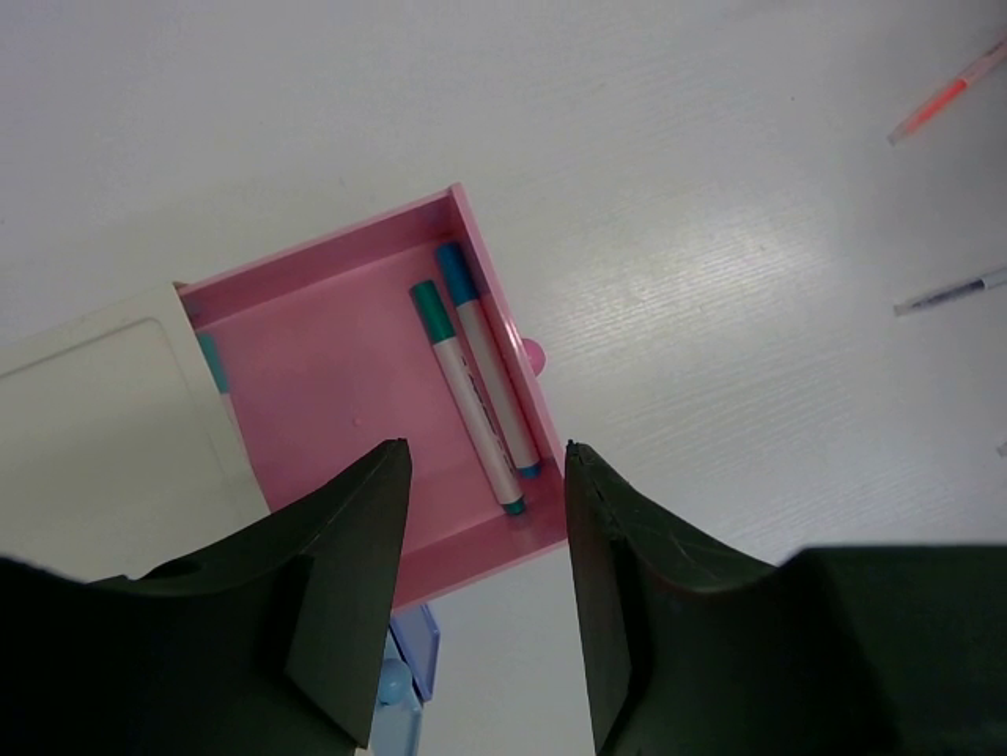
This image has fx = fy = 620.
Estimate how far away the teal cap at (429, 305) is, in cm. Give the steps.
Real span ~ 3.0 cm
Edges: (419, 283), (444, 339)
Span in pixels = sqrt((444 - 419)**2 + (339 - 283)**2) = 61 px
Distance = focal length * real span / span in pixels = 620 * 3.0 / 61 = 30.5 cm
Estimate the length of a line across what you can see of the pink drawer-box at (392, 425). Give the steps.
Real span ~ 14.9 cm
Edges: (320, 239), (456, 587)
Span in pixels = sqrt((456 - 320)**2 + (587 - 239)**2) = 374 px
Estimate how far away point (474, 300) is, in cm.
30.0
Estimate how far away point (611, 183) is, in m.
0.391
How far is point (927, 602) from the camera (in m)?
0.032
